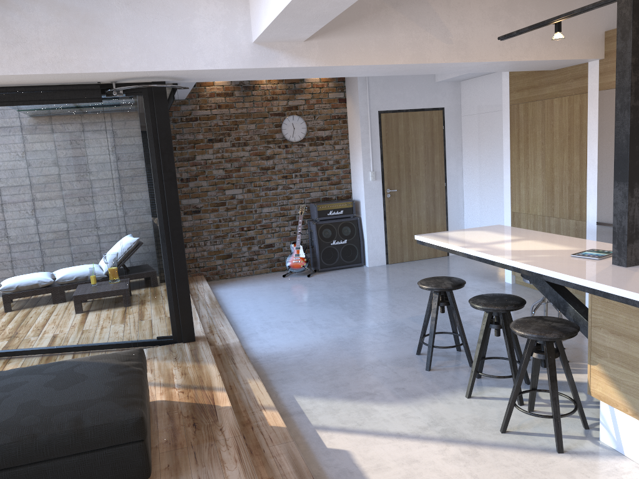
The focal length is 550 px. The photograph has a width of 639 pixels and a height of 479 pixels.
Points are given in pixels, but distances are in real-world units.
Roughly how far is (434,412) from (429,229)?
15.7 feet

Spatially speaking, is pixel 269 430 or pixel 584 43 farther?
pixel 584 43

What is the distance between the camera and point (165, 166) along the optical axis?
4.24 meters

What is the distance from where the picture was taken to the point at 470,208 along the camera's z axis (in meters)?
7.92

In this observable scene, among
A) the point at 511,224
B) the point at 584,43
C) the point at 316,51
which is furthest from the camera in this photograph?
the point at 511,224

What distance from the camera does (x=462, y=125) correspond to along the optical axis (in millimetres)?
7860

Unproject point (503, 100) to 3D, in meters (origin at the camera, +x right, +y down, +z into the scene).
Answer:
(2.02, -1.62, 6.06)

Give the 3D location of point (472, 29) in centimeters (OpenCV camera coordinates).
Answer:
(119, -170, 430)

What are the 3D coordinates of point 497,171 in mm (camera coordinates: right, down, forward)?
(2323, -994, 7215)

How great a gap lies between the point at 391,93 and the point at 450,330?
3.84m

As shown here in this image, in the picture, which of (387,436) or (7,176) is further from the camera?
(7,176)

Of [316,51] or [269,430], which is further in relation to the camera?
[316,51]

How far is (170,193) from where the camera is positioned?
4280 mm

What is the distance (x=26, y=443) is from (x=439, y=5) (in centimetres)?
389

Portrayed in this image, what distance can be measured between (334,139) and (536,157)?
3.01 meters

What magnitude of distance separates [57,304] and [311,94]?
179 inches

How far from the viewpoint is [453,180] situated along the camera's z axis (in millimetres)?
7978

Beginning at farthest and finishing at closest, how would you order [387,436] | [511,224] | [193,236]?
[193,236] > [511,224] > [387,436]

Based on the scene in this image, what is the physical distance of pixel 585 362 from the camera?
4.03 metres

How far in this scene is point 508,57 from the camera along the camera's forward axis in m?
4.43

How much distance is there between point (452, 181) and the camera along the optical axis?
26.2ft

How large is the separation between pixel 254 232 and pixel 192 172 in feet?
3.82

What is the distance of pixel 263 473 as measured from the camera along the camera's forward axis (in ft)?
9.02
